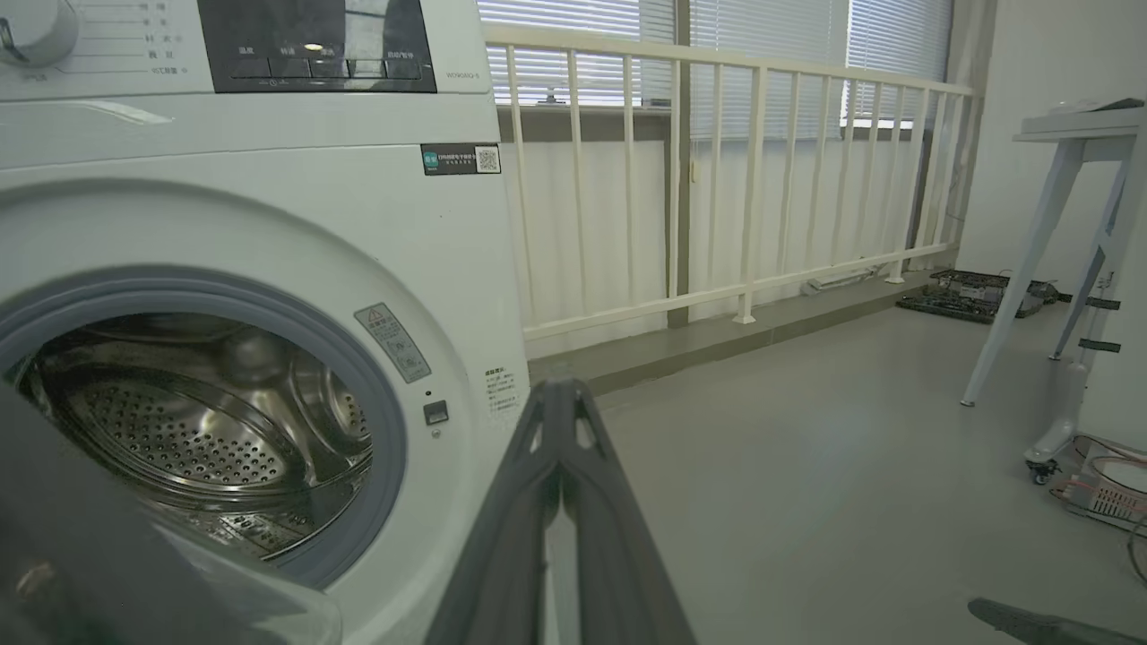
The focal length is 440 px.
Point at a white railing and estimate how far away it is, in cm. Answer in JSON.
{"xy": [575, 43], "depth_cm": 118.7}
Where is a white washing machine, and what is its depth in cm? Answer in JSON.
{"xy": [284, 401], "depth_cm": 63.7}
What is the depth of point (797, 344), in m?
1.632
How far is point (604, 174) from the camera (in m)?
1.371
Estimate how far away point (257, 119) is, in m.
0.296
